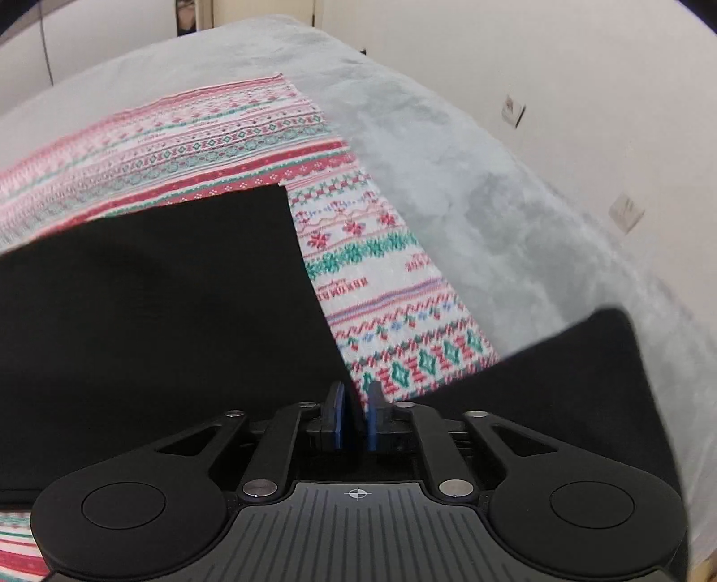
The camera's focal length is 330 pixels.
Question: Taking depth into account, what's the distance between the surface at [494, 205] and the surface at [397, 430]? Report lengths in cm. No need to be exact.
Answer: ~25 cm.

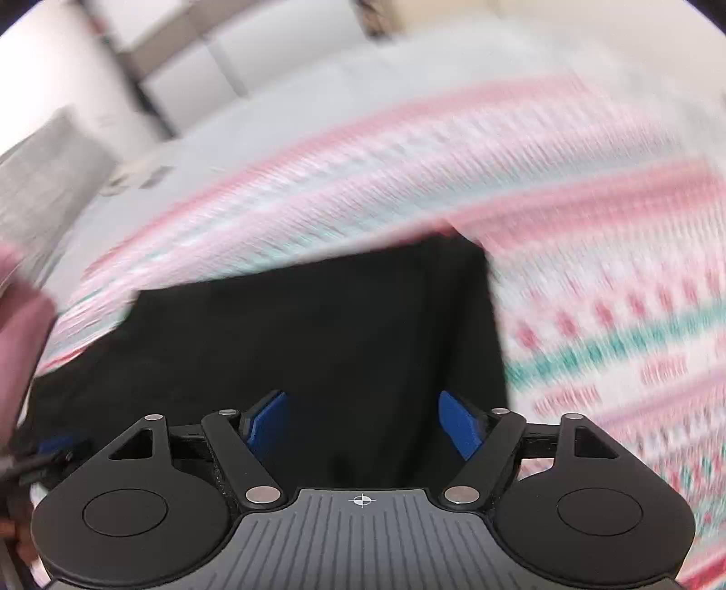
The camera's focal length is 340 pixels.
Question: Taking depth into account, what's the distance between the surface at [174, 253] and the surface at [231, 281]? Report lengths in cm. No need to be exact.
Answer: ~20 cm.

